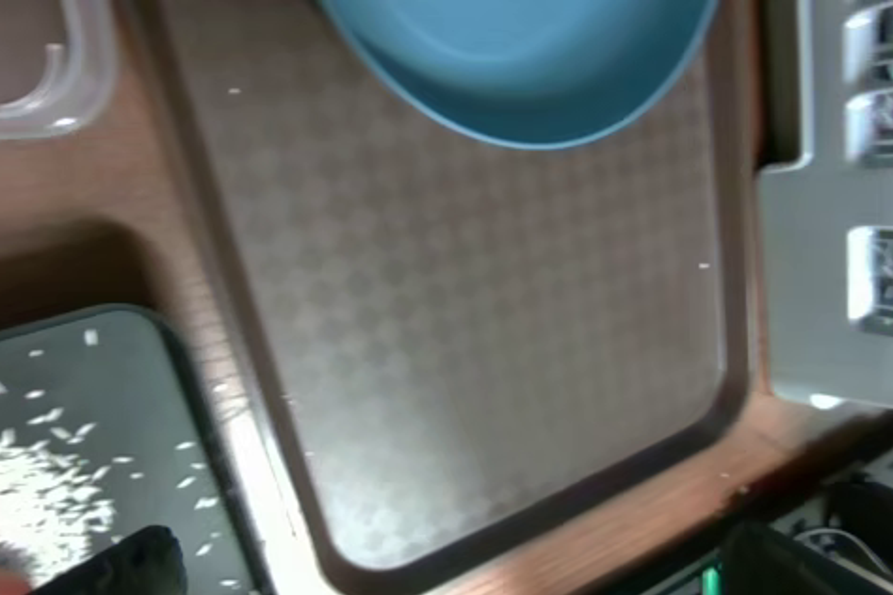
Query: you need to point at the light-blue cup @ (532, 74) - up or down in your camera picture?
Result: up
Query: In the left-right direction, how far is the light-blue cup @ (532, 74) from the fingers? [meters] A rough figure will do.
Result: right 0.04
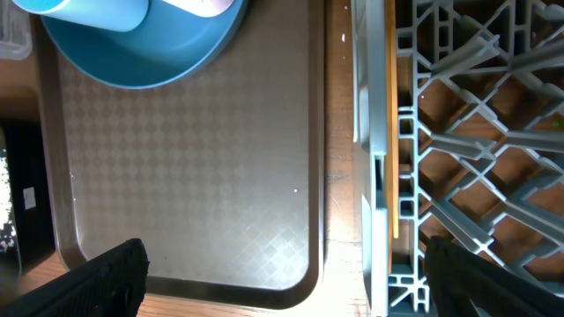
Query: you need to point at the light-blue cup @ (108, 14) - up or down in your camera picture?
Result: up
Query: In the left-right direction, how far is the light-blue cup @ (108, 14) from the fingers? [meters] A rough figure will do.
Result: left 0.15
